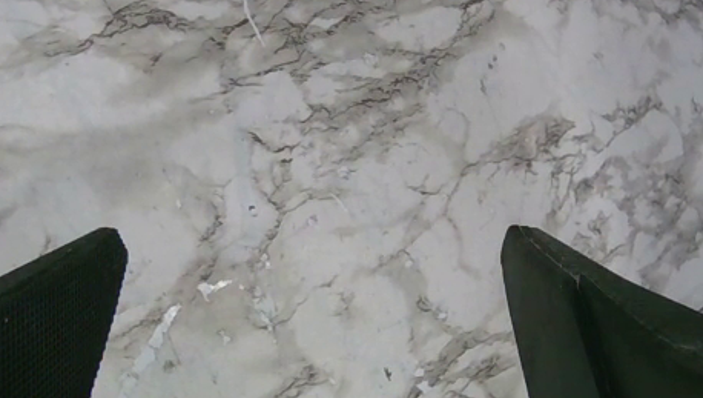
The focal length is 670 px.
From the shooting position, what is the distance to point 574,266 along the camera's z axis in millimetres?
117

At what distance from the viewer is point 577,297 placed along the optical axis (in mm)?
108

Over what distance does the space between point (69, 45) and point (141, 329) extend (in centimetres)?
12.9

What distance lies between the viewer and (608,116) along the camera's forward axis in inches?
21.47

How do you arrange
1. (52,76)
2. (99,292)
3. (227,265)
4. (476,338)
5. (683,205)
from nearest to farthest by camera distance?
1. (99,292)
2. (52,76)
3. (227,265)
4. (476,338)
5. (683,205)

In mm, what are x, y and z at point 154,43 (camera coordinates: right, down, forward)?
(-91, -72, 302)

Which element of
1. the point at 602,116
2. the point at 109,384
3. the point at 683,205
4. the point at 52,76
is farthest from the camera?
the point at 683,205

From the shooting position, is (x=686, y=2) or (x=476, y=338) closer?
(x=476, y=338)

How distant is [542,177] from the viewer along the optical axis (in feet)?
1.607

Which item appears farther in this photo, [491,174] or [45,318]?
[491,174]

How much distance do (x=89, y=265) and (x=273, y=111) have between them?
0.733 ft

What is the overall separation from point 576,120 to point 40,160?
393mm

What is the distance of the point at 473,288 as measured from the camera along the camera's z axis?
44.4cm

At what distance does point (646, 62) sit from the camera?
23.07 inches

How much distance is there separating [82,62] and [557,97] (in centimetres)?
35.1

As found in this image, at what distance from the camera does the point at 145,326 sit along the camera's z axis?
30.4 centimetres

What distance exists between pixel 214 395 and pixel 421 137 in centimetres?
19.2

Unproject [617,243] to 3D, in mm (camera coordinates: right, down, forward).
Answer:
(221, 36, 556)

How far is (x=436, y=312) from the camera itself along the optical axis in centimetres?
42.3

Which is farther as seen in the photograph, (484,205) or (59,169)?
(484,205)

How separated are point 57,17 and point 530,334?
0.775ft

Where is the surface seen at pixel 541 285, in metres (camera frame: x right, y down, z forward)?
(0.035, 0.016, 0.126)

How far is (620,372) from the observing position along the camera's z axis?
94mm
